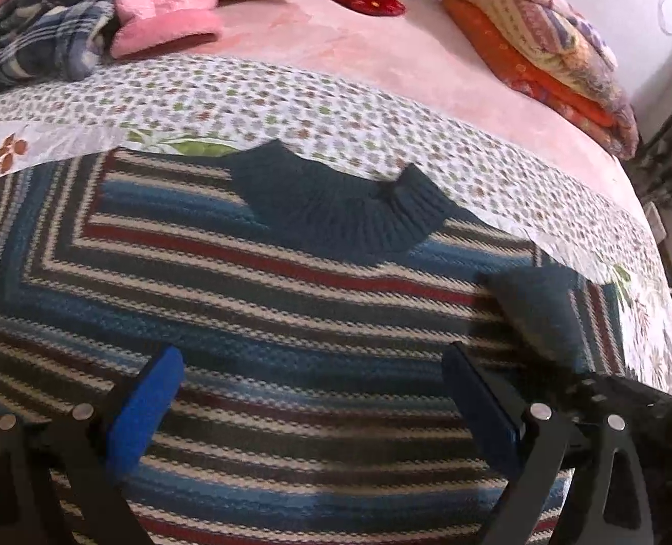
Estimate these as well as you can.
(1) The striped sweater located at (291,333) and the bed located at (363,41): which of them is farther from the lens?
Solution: bed
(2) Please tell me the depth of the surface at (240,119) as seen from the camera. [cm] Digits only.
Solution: 26.9
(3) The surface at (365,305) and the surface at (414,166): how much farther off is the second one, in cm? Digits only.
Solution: 4.3
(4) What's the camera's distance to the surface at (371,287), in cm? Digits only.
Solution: 22.4
